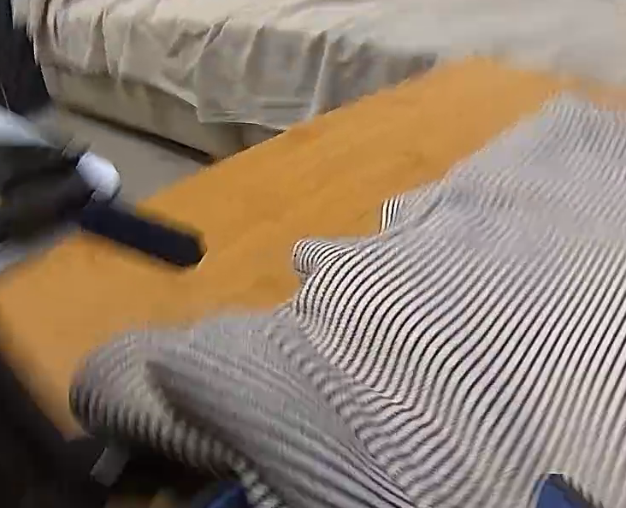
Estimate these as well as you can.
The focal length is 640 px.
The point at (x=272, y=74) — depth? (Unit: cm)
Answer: 119.8 centimetres.
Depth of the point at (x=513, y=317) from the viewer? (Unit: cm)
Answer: 20.3 centimetres.
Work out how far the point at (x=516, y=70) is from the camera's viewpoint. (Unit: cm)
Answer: 52.3 centimetres.
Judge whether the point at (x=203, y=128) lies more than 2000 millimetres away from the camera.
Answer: No.
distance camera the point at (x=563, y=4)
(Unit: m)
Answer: 0.996 metres.
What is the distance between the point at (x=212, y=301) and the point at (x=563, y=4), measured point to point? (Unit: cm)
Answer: 96.3 centimetres.
